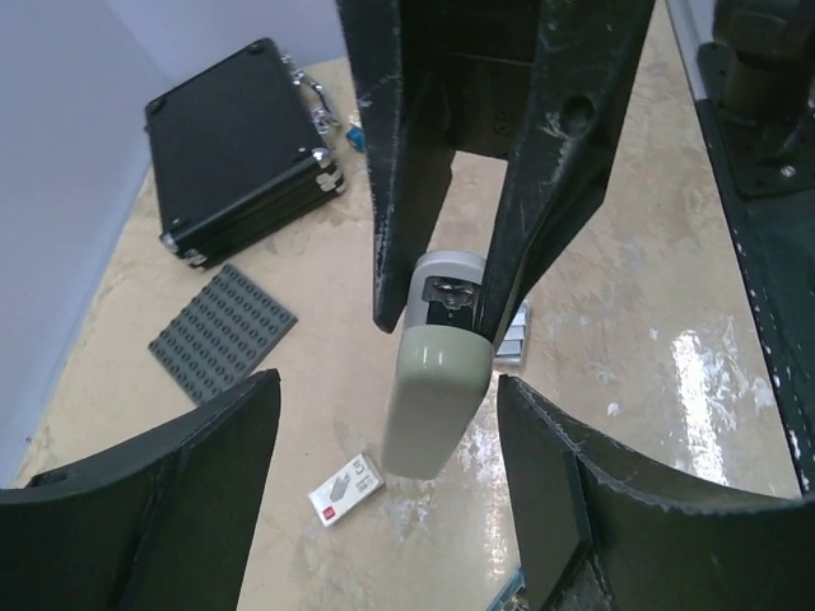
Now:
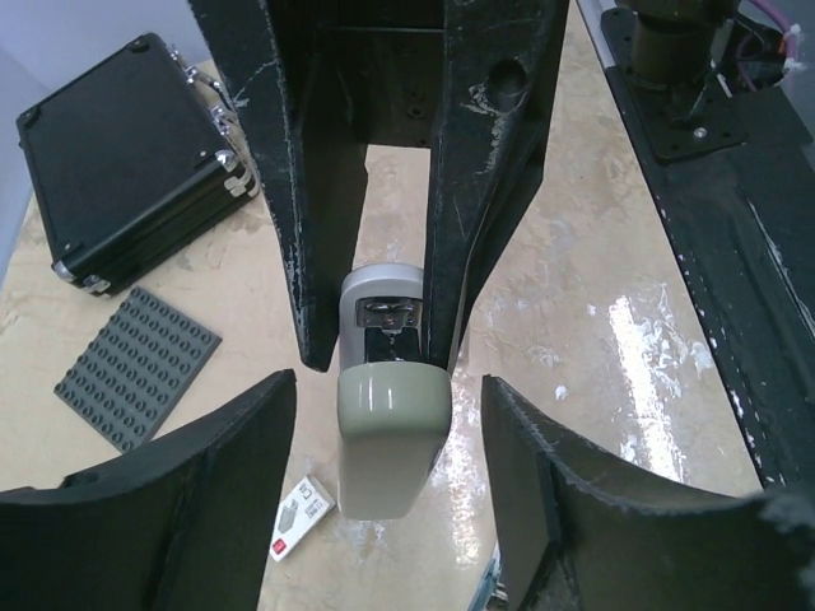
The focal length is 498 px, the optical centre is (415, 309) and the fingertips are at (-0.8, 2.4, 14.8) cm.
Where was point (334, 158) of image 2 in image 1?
[427, 158]
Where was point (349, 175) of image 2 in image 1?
[436, 174]
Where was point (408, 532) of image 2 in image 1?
[448, 520]
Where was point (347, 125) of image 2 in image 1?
[442, 131]
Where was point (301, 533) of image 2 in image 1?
[350, 505]
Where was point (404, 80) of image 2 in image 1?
[496, 101]
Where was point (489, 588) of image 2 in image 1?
[520, 580]
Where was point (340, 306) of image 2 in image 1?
[412, 279]
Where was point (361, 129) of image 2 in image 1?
[453, 136]
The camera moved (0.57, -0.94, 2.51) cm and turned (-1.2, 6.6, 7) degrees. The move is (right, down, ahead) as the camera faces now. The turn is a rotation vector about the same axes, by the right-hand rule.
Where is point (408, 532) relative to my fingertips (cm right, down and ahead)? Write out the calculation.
Match in image 1: (448, 520)
Lens distortion: small
Without the rotation = (448, 520) rotated by (1.2, -6.6, -7) degrees = (415, 505)
Disparity in y = 505 - 532 = -27 px
Pixels from centre = 505 - 309 = 196 px
Depth = (focal length * move down - pixels from centre * move ahead) / disparity = (498 * (-0.94) - 196 * 2.51) / (-27) = (-468.12 - 491.96) / (-27) = -960.08 / (-27) = 35.6 cm
Right of the camera ≈ -0.5 cm
Down from the camera ≈ 16.1 cm
From the fingertips = (right, down, depth) - fingertips = (-0.5, 16.1, 35.6) - (-0.8, 2.4, 14.8) = (0.3, 13.7, 20.8) cm
If I closed now, would that point be between the fingertips? no
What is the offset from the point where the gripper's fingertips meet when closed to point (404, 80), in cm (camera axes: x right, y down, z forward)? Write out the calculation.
Match in image 1: (496, 101)
Lens distortion: small
Without the rotation = (496, 101) rotated by (1.2, -6.6, -7) degrees = (412, 86)
Disparity in x = 412 - 404 = 8 px, too small to triangulate
Depth by eye ≈ 13.2 cm
Right of the camera = (x - centre x) * depth / focal length = (404 - 415) * 13.2 / 498 = -0.3 cm
Down from the camera = (y - centre y) * depth / focal length = (80 - 309) * 13.2 / 498 = -6.1 cm
From the fingertips = (right, down, depth) - fingertips = (-0.3, -6.1, 13.2) - (-0.8, 2.4, 14.8) = (0.5, -8.5, -1.6) cm
If I closed now, would that point be between the fingertips? no
